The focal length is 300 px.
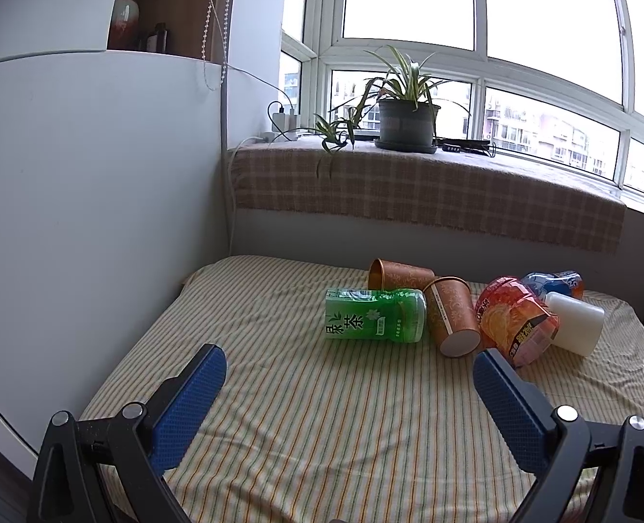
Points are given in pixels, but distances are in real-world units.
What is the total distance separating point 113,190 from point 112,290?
0.480 feet

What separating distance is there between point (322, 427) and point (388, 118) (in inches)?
23.82

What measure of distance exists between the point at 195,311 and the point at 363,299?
24.3 centimetres

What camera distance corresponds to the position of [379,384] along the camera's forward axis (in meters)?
0.291

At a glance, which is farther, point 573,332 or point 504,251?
point 504,251

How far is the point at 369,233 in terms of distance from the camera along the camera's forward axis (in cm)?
59.9

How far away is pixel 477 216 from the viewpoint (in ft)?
1.729

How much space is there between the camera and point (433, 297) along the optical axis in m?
0.347

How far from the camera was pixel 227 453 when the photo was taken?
0.703 ft

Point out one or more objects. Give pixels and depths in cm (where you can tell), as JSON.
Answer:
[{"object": "white cup", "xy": [576, 316], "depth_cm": 27.6}, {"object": "striped table", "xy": [336, 422], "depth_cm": 25.1}, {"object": "blue-orange cup", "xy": [553, 284], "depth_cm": 35.4}, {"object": "white wall panel", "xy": [80, 200]}, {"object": "pink-orange cup", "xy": [520, 319], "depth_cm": 27.6}, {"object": "orange paper cup", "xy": [451, 314], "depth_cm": 31.4}]

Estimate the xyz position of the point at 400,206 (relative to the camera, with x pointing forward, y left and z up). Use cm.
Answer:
(56.1, -15.2, 10.8)

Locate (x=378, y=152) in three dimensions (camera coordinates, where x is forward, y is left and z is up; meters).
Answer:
(0.540, -0.106, 0.211)

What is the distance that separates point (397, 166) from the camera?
53.2 cm

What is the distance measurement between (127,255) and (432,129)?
2.144 ft

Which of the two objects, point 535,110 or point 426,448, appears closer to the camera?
point 426,448

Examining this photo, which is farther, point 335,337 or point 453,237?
point 453,237

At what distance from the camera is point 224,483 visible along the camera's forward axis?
0.184 meters

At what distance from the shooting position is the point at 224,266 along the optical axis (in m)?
0.535
